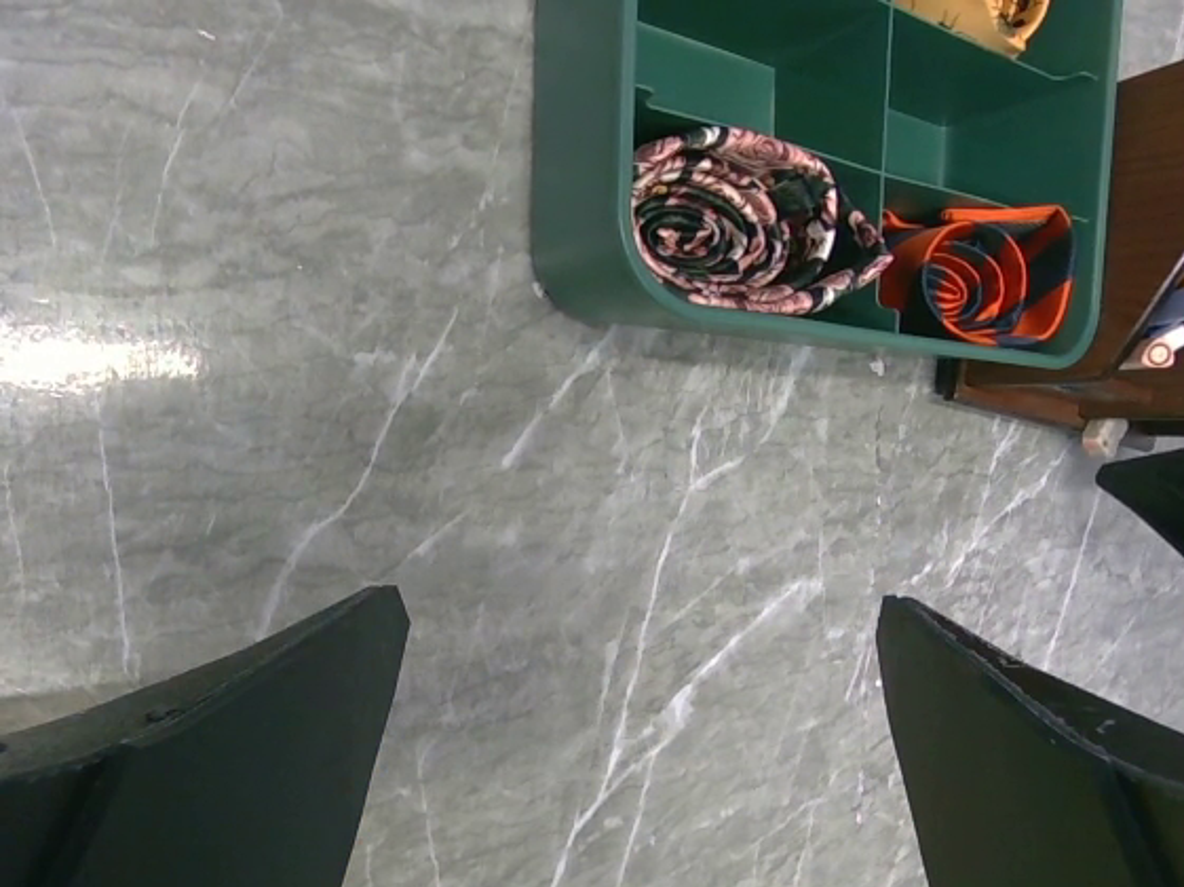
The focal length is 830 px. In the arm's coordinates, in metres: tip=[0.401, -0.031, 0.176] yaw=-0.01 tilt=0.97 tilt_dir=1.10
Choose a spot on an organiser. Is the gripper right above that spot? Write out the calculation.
Organiser: at (925, 121)
Where the gripper would land: (399, 540)
Gap right in the image ≈ 0.247 m
Gap up in the image ≈ 0.197 m
Image right, in the arm's axes = (cos(yaw), sin(yaw)) = (cos(-0.01), sin(-0.01)) = (1.000, -0.010)
Image up, in the arm's axes = (-sin(yaw), cos(yaw)) = (0.010, 1.000)
Move = gap right × image right + gap up × image up = 0.247 × (1.000, -0.010) + 0.197 × (0.010, 1.000) = (0.249, 0.195) m
Target = tip + move = (0.401, -0.031) + (0.249, 0.195) = (0.650, 0.164) m
Distance to move = √(0.249² + 0.195²) = 0.316 m
Lined up (within 0.02 m)? 0.316 ≥ 0.02, so no
